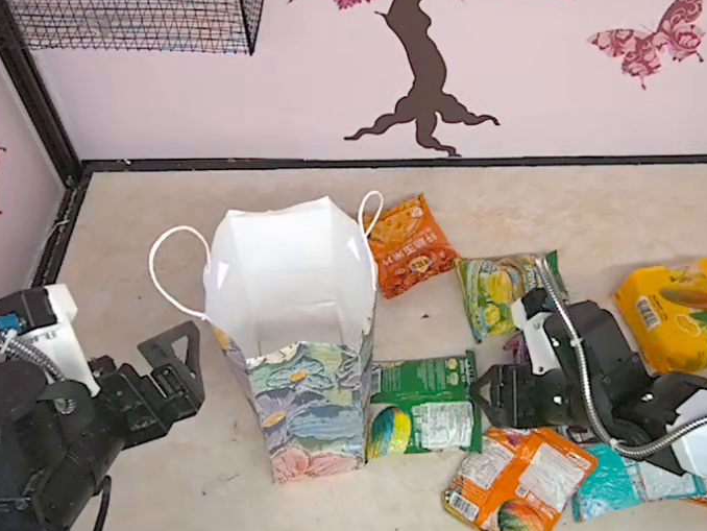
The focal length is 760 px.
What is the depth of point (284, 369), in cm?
73.0
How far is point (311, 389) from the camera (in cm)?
77.4
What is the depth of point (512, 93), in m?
1.199
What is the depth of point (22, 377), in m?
0.473
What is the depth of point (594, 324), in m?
0.686
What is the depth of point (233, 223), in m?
0.827
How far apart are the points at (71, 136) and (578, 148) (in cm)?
83.4
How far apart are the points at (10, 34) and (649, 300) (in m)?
0.931
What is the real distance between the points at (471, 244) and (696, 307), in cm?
32.3
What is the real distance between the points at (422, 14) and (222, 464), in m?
0.665
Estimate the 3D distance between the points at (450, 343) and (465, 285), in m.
0.085
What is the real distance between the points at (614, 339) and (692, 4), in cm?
62.6
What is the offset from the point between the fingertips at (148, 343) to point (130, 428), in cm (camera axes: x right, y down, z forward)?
1.5, 5.2, -8.7
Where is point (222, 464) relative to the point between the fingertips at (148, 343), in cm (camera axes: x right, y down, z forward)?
0.8, 18.2, 24.7
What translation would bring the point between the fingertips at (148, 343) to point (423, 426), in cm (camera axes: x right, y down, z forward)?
25.1, 13.5, 24.6
